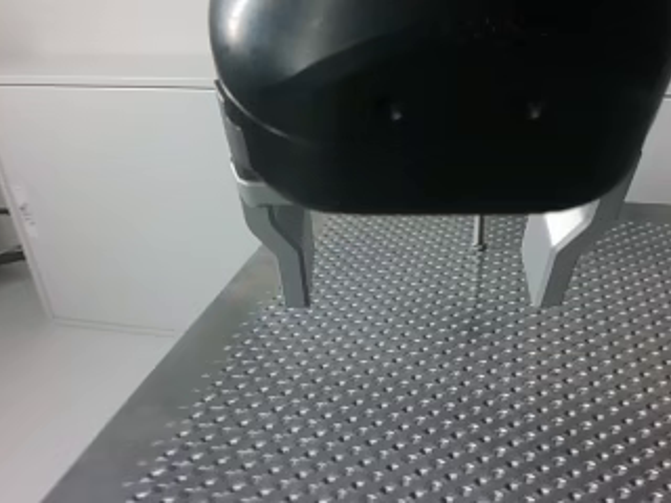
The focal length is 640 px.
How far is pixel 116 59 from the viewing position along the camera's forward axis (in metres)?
1.749

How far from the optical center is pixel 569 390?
49.3 centimetres

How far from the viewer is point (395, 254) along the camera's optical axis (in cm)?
71.8

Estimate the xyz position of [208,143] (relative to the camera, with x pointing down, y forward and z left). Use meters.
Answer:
(-0.257, 1.553, 0.302)

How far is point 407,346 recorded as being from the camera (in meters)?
0.558

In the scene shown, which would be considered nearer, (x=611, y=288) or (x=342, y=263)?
(x=611, y=288)

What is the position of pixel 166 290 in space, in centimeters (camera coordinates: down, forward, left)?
(10.9, 180.1, 46.8)

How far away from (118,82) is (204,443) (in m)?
1.288

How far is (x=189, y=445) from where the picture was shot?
0.471 meters

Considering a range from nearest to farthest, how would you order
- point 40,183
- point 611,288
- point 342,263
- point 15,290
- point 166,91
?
point 611,288 → point 342,263 → point 166,91 → point 40,183 → point 15,290

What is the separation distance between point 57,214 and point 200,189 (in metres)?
0.466

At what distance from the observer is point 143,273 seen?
180.1 centimetres

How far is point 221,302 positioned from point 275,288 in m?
0.057

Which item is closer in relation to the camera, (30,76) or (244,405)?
(244,405)

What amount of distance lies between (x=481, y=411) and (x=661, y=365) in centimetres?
16.4

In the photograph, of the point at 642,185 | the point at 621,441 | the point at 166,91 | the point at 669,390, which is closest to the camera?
the point at 621,441

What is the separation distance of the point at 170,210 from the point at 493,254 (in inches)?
45.31

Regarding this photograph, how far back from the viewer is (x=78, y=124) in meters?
1.654

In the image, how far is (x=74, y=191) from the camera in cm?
175.3

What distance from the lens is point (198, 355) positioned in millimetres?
567

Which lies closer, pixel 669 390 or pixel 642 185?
pixel 669 390

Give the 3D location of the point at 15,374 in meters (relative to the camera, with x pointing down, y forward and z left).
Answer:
(0.336, 1.792, 0.872)

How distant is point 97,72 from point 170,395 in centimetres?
130.2
